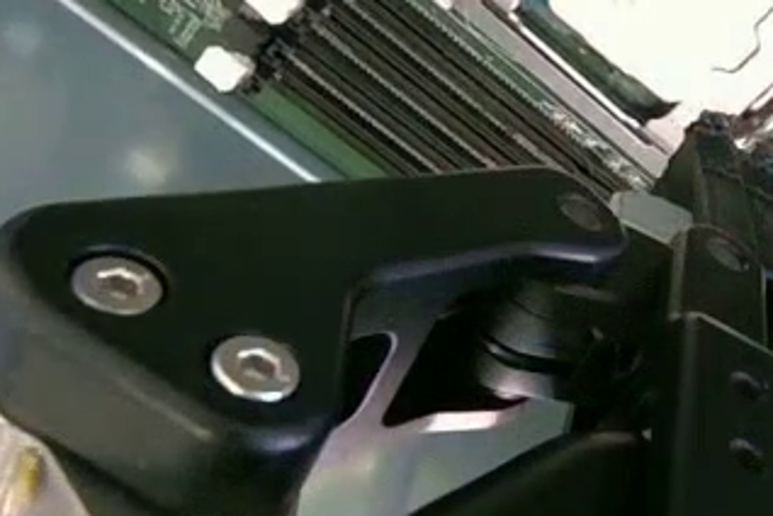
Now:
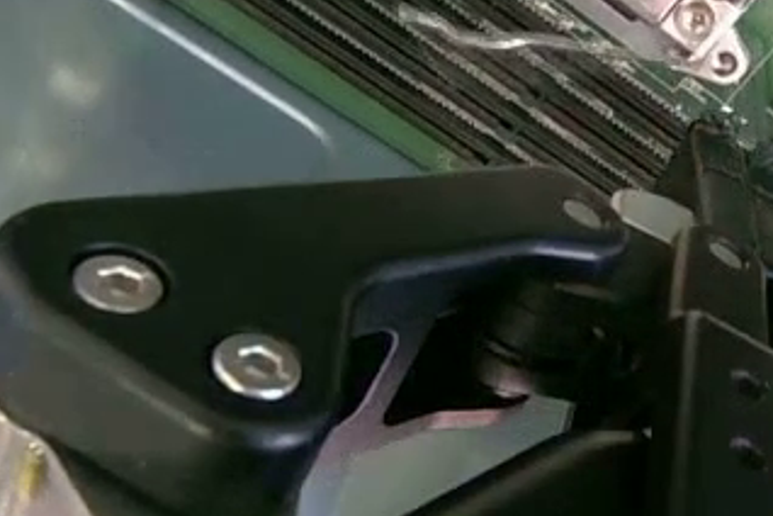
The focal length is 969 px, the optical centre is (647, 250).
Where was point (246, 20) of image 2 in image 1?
[305, 117]
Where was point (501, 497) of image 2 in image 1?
on the gripper
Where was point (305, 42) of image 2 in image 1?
[356, 140]
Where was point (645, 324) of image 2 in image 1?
on the gripper
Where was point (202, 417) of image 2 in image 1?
on the gripper
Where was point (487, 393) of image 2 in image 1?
on the gripper
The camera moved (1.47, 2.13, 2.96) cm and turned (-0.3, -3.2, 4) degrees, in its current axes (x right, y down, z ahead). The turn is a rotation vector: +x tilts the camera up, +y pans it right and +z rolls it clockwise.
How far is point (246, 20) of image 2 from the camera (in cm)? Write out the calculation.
In image 1: (305, 117)
Lens distortion: small
Corrected for the turn = (305, 117) rotated by (0.3, 3.2, -4) degrees = (356, 136)
Parallax in y = 136 - 20 = 116 px
Pixels from centre = 136 - 250 = -114 px
Depth = (focal length * move down - pixels from centre * move ahead) / parallax = (969 * 2.13 - (-114) * 2.96) / 116 = (2063.97 - (-337.44)) / 116 = 2401.41 / 116 = 20.7 cm
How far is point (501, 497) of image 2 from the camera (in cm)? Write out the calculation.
In image 1: it moves with the camera, so can't triangulate
Depth by eye: about 7.5 cm
